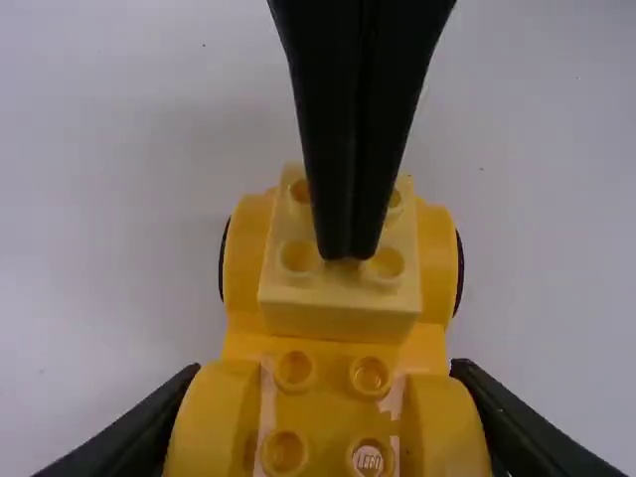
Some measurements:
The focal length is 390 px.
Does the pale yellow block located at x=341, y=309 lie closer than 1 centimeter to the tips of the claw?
No.

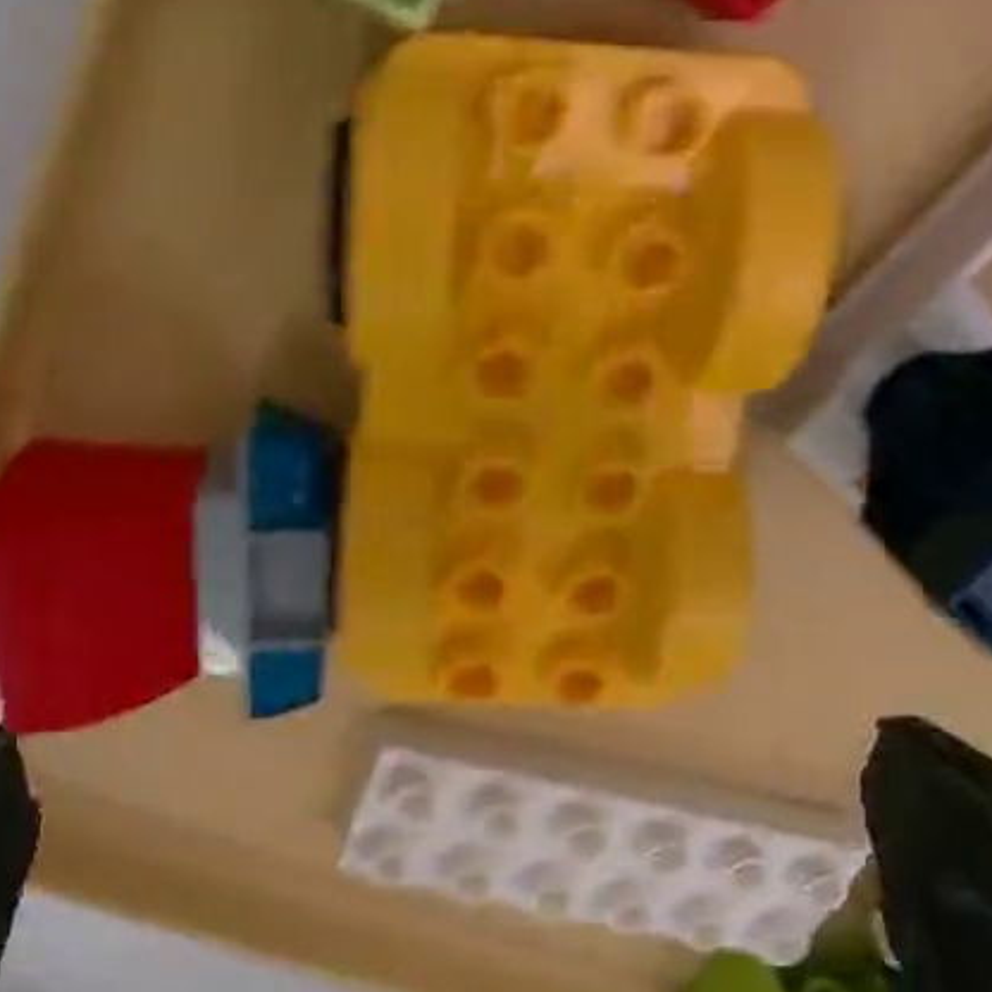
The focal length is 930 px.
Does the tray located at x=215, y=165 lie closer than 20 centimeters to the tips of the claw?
Yes.

